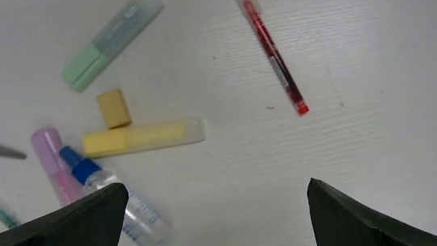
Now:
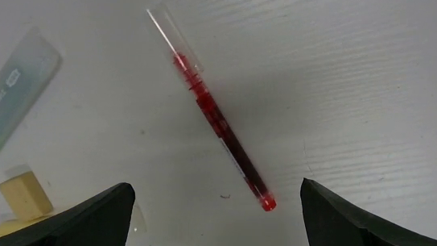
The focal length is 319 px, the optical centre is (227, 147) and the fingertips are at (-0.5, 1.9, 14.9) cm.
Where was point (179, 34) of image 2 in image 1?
out of view
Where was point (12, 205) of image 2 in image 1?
[104, 112]
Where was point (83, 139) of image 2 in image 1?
[167, 64]
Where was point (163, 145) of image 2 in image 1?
[227, 68]
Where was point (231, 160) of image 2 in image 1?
[277, 76]
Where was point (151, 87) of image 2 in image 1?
[224, 23]
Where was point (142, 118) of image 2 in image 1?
[214, 46]
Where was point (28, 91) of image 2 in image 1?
[136, 25]
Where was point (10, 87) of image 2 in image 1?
[127, 18]
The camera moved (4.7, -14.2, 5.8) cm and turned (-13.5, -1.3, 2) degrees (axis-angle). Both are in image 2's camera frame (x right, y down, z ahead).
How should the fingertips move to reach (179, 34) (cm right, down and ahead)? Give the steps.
Same point in image 1: out of view, so can't triangulate
Depth by eye ≈ 19.1 cm
Right of the camera = (x − centre x) × depth / focal length = (179 − 227) × 19.1 / 319 = -2.9 cm
Down from the camera = (y − centre y) × depth / focal length = (34 − 147) × 19.1 / 319 = -6.8 cm
Offset = (right, down, depth) − fingertips = (-2.9, -6.8, 19.1) − (-0.5, 1.9, 14.9) = (-2.4, -8.7, 4.2) cm
Between the fingers? no
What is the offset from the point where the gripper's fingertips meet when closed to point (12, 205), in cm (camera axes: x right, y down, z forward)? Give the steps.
Same point in image 1: (104, 112)
Lens distortion: small
Without the rotation = (104, 112) rotated by (13.5, 1.3, -2) degrees = (103, 38)
Parallax in y = 38 − 205 = -167 px
Pixels from centre = 38 − 147 = -109 px
Depth = (focal length × move down − pixels from centre × move ahead) / parallax = (319 × (-14.2) − (-109) × 5.8) / (-167) = (-4529.8 − (-632.2)) / (-167) = -3897.6 / (-167) = 23.3 cm
Right of the camera ≈ -15.9 cm
Down from the camera ≈ 4.3 cm
Offset = (right, down, depth) − fingertips = (-15.9, 4.3, 23.3) − (-0.5, 1.9, 14.9) = (-15.4, 2.4, 8.4) cm
Between the fingers? no
